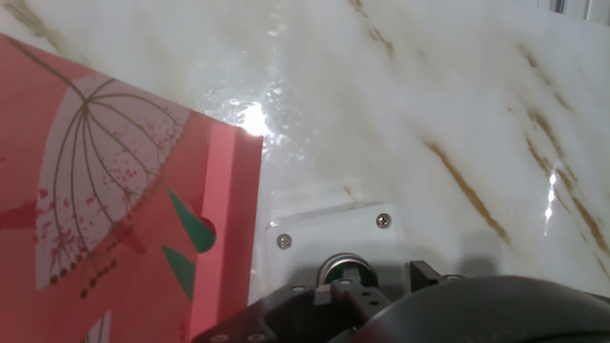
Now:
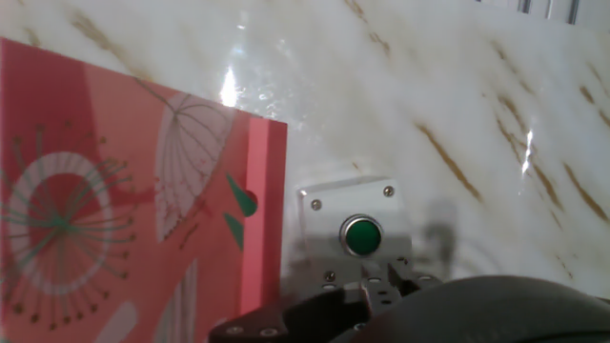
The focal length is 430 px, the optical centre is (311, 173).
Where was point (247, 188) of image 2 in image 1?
[203, 214]
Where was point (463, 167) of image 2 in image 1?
[484, 197]
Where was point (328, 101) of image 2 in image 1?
[315, 109]
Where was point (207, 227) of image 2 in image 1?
[134, 265]
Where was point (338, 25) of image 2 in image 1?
[330, 18]
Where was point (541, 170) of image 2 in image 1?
[583, 204]
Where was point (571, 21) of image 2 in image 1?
out of view
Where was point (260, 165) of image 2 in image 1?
[222, 185]
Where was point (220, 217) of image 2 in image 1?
[158, 252]
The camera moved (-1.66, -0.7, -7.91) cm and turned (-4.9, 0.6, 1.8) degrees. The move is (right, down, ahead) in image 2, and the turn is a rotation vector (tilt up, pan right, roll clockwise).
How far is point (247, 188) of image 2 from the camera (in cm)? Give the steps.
Match in image 1: (203, 214)
Lens distortion: small
Corrected for the turn = (203, 214) rotated by (4.9, -0.6, -1.8) degrees = (199, 181)
Shift in x = 199 − 247 = -48 px
Pixels from centre = 199 − 311 = -112 px
Depth = (focal length × move right − pixels from centre × move ahead) ÷ shift = (430 × (-1.66) − (-112) × (-7.91)) ÷ (-48) = (-713.8 − 885.92) ÷ (-48) = -1599.72 ÷ (-48) = 33.3 cm
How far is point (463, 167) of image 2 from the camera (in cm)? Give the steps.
Match in image 1: (484, 197)
Lens distortion: small
Corrected for the turn = (484, 197) rotated by (4.9, -0.6, -1.8) degrees = (479, 155)
Shift in x = 479 − 463 = 16 px
Pixels from centre = 479 − 311 = 168 px
Depth = (focal length × move right − pixels from centre × move ahead) ÷ shift = (430 × (-1.66) − 168 × (-7.91)) ÷ 16 = (-713.8 − (-1328.88)) ÷ 16 = 615.08 ÷ 16 = 38.4 cm
